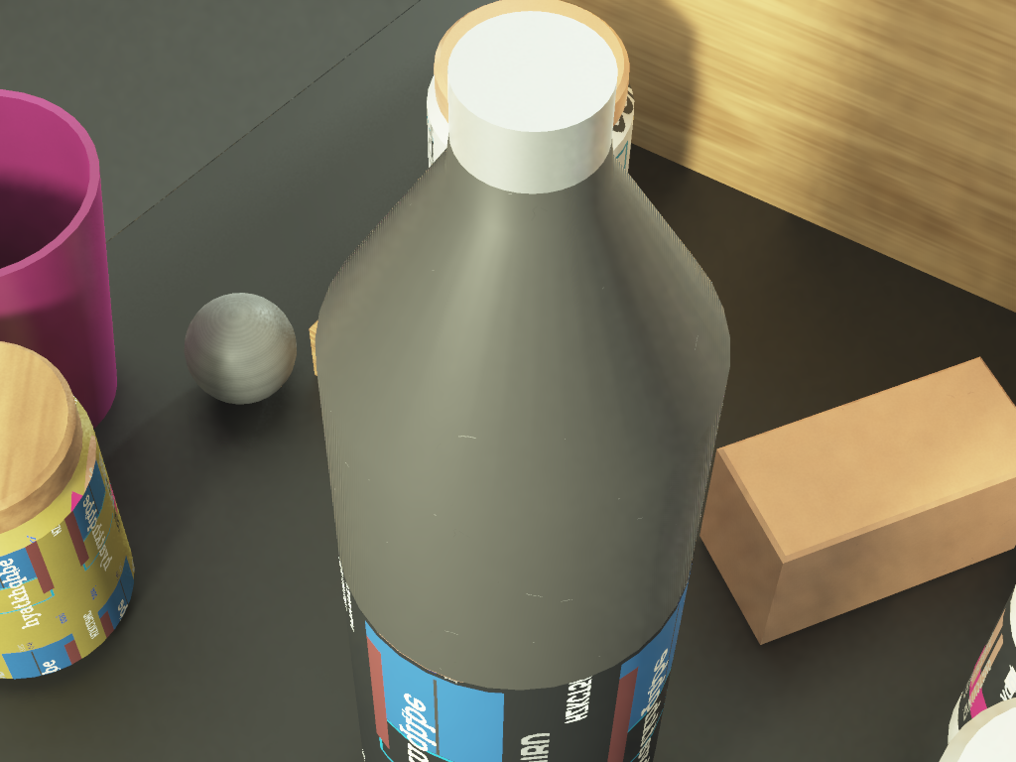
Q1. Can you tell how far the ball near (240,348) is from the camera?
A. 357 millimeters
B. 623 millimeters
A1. B.

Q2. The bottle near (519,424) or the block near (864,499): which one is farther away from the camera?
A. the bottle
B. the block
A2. B.

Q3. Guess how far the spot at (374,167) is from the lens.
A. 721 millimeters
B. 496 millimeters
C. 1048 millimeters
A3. A.

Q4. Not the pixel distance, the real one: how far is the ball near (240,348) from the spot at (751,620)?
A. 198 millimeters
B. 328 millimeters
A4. A.

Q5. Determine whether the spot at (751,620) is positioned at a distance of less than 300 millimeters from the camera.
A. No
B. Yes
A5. A.

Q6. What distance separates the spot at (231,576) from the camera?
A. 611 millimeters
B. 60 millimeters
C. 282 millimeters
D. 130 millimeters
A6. A.

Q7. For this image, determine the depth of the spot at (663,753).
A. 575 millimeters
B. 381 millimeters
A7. A.

